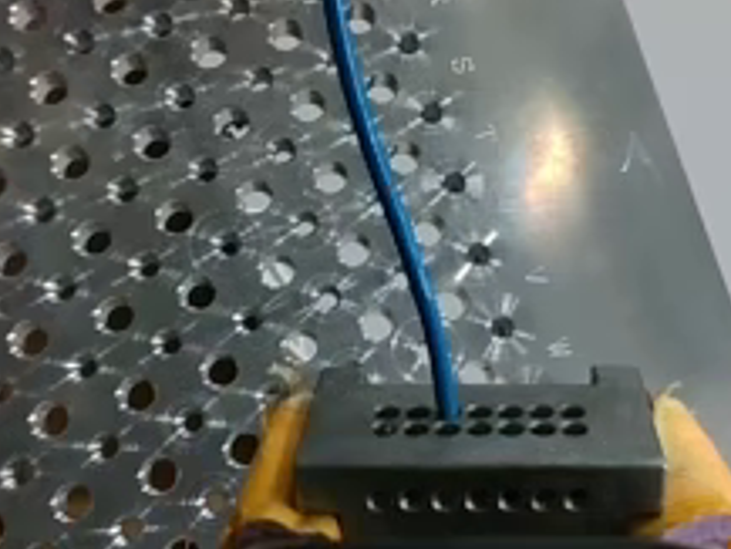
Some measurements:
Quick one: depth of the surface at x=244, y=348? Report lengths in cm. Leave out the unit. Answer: 25.2
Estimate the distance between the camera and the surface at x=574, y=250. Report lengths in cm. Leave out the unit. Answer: 26.2
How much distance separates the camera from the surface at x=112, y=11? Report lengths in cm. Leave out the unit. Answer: 27.0
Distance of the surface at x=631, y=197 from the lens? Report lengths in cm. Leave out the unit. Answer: 26.5
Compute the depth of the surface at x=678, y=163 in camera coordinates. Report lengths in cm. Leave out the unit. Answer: 26.8
